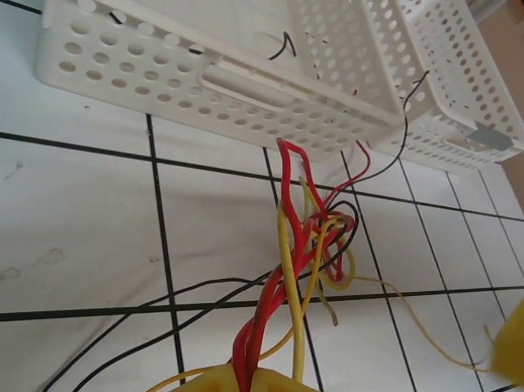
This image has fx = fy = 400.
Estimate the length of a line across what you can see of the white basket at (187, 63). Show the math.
True size: about 25.3 cm
Opposite edges: (40, 79), (390, 79)
Apparent size = 390 - 40 = 350 px
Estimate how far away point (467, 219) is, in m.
0.487
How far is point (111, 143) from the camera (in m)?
0.251
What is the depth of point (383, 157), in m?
0.431
